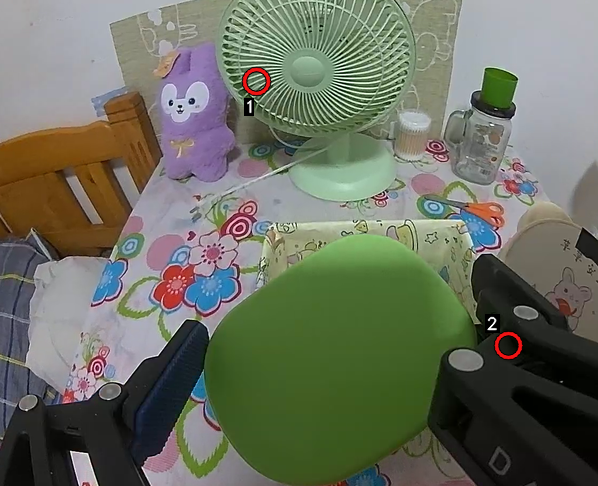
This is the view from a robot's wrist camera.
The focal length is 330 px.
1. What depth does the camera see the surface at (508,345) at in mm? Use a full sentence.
Looking through the camera, the surface at (508,345) is about 67 millimetres away.
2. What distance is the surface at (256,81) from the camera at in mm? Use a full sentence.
The camera sees the surface at (256,81) at a depth of 323 millimetres.
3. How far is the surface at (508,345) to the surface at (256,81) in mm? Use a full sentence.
In the real scene, the surface at (508,345) and the surface at (256,81) are separated by 340 millimetres, point to point.
